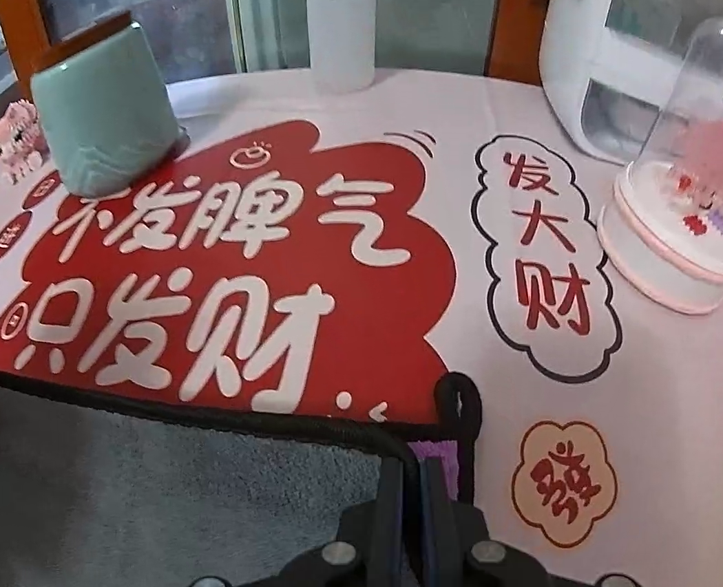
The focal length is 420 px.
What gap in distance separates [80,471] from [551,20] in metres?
0.46

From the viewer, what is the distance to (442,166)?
11.35 inches

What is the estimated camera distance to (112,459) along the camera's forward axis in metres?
0.15

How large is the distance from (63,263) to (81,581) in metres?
0.22

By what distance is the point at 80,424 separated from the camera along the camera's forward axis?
164mm

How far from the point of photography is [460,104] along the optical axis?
1.175 feet

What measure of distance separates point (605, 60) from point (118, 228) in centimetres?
36.2

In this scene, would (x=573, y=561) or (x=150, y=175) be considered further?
(x=150, y=175)

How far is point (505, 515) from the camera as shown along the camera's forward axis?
143mm

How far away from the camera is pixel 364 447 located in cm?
14.5

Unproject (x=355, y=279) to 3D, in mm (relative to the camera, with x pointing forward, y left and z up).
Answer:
(223, 3, 8)

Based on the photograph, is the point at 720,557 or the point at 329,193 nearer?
the point at 720,557

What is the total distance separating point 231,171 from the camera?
0.30 metres

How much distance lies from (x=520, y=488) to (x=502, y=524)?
18 millimetres

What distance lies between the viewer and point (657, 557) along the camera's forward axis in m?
0.12

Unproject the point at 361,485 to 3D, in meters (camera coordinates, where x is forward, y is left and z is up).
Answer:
(0.139, 0.001, -0.068)

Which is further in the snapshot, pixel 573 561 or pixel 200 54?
pixel 200 54

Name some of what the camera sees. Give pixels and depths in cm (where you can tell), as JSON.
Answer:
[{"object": "tablecloth", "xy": [718, 402], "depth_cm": 16.3}, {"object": "white appliance", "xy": [635, 24]}, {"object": "squeeze bottle", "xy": [341, 34], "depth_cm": 33.5}, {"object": "clear dome", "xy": [718, 175]}]
